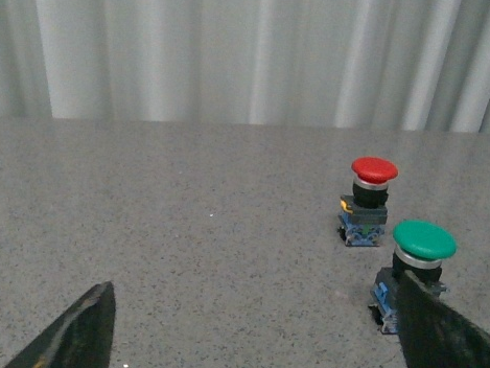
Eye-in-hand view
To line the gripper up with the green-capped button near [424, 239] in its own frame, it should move 12.8 cm to the right and 8.2 cm down.
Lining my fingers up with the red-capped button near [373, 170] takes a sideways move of 13.0 cm to the right.
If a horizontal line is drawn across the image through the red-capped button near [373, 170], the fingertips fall below it.
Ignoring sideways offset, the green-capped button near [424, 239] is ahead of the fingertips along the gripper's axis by 13.9 cm.
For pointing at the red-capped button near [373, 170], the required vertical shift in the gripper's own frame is down.
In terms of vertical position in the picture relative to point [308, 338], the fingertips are further up.
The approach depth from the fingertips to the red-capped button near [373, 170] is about 24.1 cm.
